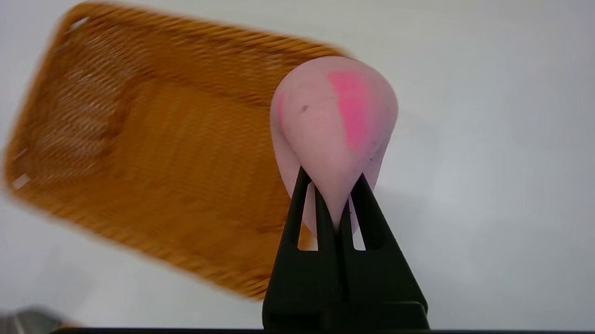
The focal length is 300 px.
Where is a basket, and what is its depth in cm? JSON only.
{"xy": [141, 157], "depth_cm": 33.4}
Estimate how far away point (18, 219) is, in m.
0.35
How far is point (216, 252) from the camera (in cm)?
22.9
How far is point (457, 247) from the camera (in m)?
0.26
